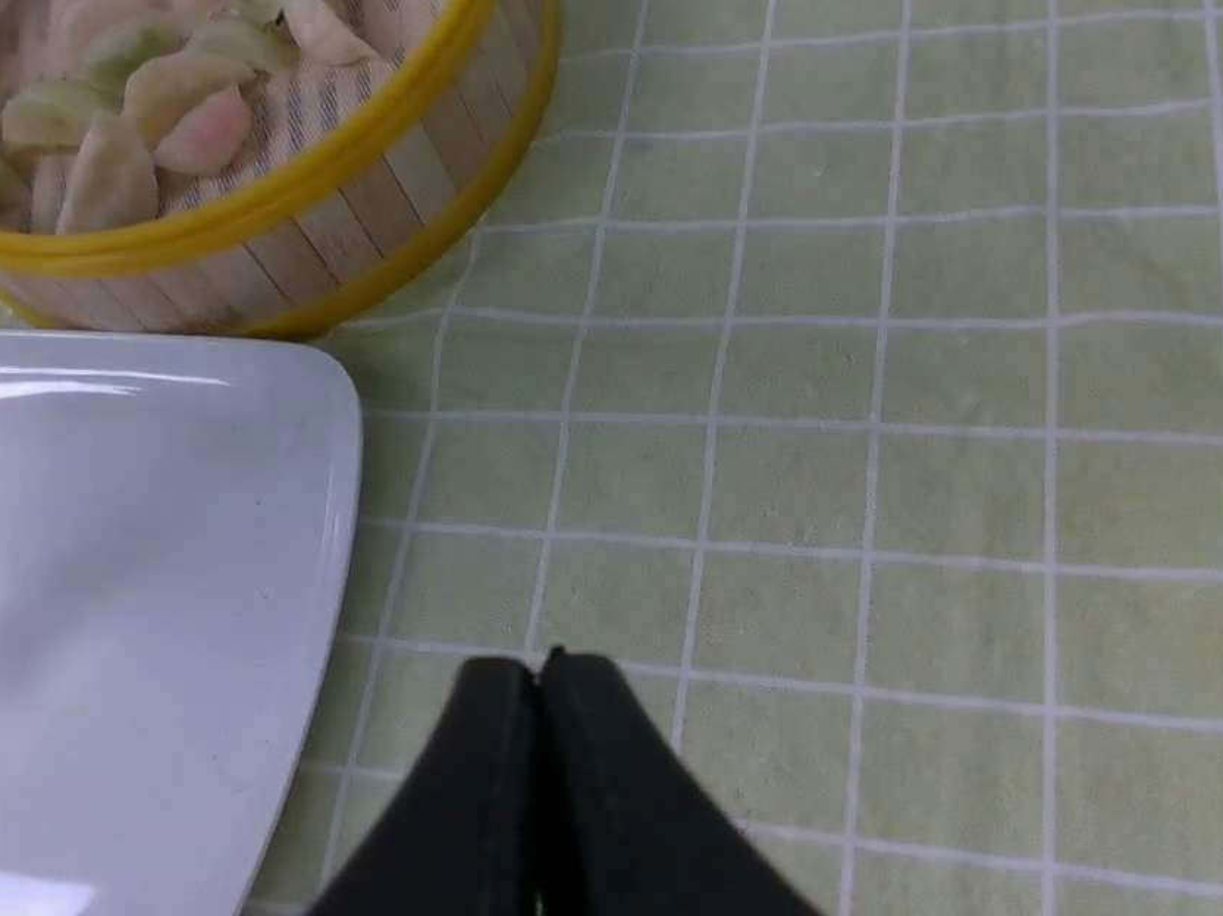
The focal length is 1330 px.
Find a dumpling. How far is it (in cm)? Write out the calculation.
Pixel: (109, 201)
Edges: (70, 175), (153, 166)
Size in pixels = √((153 - 70)² + (175 - 166)²) = 83 px
Actual size ≈ 3.0 cm
Distance from the camera = focal length × actual size / size in pixels = 1330 × 3.0 / 83 = 48.1 cm
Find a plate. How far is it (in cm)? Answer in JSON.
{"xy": [25, 759], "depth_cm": 43.1}
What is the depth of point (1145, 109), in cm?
42.1
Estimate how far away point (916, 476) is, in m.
0.384
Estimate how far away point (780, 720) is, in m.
0.364
